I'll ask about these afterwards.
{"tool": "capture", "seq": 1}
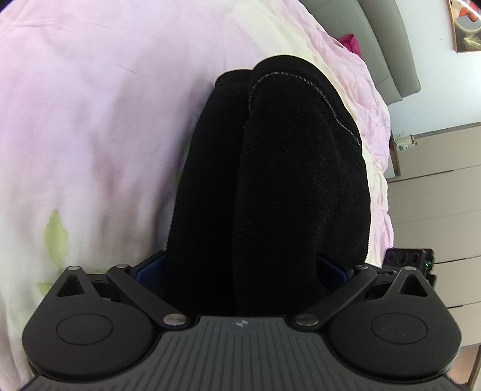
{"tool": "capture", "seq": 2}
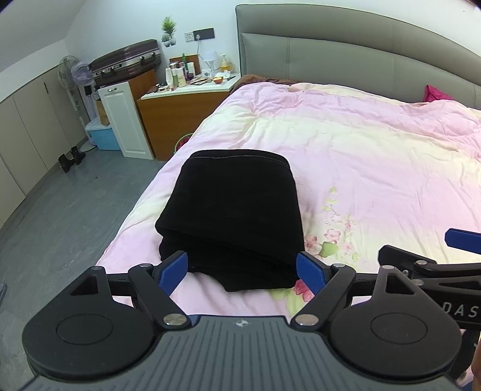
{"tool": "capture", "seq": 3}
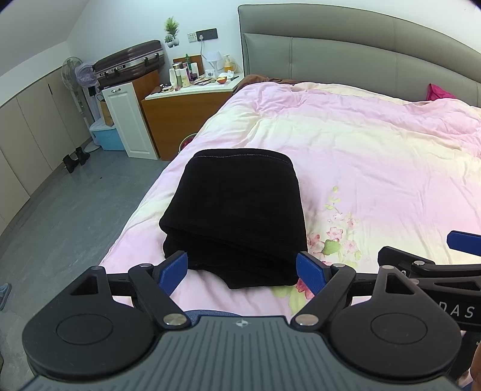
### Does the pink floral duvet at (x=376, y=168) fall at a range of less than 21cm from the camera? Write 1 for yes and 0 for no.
0

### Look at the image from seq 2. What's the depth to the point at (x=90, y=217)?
142.4cm.

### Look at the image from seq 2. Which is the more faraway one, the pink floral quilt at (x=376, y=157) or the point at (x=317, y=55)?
The point at (x=317, y=55).

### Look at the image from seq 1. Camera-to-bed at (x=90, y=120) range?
11.3cm.

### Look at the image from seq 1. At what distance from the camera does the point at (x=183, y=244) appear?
12.1cm.

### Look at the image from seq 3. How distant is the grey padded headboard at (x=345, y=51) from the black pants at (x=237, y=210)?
118.3cm.

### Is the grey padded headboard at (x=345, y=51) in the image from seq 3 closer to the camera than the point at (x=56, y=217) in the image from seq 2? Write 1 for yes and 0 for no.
1

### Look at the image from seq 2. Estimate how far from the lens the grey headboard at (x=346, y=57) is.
94.8cm.

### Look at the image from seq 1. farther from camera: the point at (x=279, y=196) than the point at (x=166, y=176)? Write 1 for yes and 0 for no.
0

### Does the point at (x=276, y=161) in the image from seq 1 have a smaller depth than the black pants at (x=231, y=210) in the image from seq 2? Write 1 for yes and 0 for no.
1

